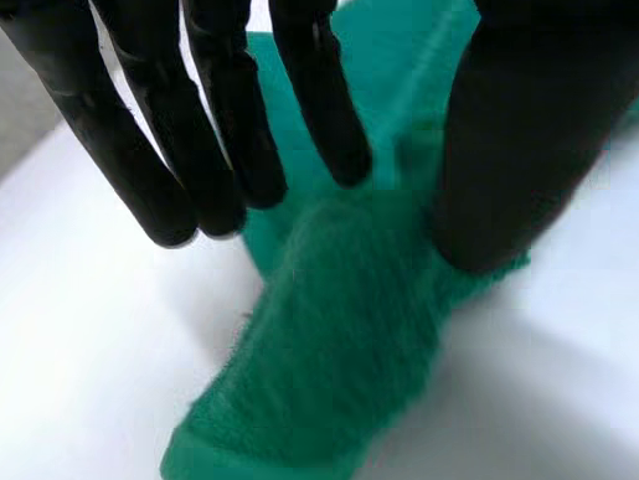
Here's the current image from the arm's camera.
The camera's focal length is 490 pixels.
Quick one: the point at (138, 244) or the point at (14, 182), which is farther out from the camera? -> point at (14, 182)
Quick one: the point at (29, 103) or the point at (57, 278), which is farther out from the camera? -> point at (29, 103)
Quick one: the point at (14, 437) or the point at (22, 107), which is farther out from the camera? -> point at (22, 107)
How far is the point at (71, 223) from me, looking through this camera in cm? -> 40.2
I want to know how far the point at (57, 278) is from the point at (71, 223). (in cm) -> 6.4
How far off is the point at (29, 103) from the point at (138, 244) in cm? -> 31.9
